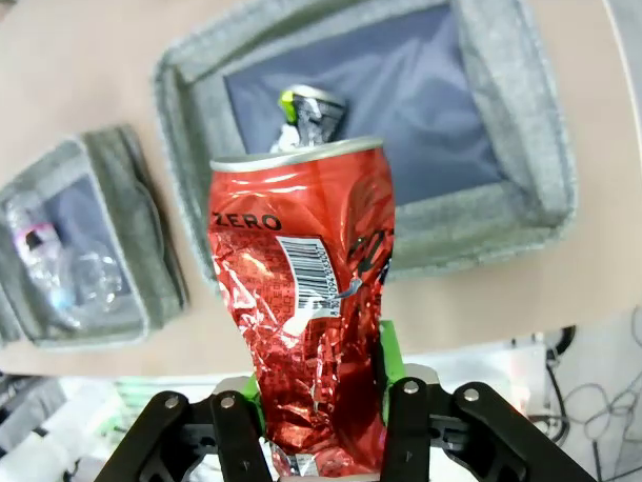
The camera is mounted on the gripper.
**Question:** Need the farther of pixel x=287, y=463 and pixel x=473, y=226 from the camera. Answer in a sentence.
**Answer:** Looking at pixel x=287, y=463 and pixel x=473, y=226, the one further back is pixel x=473, y=226.

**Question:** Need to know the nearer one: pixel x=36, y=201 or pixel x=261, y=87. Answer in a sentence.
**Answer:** Depth-wise, of pixel x=36, y=201 and pixel x=261, y=87, the nearer is pixel x=261, y=87.

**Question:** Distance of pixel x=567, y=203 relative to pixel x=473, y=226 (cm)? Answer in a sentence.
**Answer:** The distance of pixel x=473, y=226 from pixel x=567, y=203 is about 10.0 centimetres.

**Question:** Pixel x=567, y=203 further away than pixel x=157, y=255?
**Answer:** no

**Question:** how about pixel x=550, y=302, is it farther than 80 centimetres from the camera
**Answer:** no

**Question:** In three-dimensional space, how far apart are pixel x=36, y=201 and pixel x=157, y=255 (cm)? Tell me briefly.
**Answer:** Straight-line distance, pixel x=36, y=201 to pixel x=157, y=255: 26.4 centimetres.

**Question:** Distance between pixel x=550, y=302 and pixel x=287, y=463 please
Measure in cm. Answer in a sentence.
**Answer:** The distance of pixel x=550, y=302 from pixel x=287, y=463 is about 34.8 centimetres.

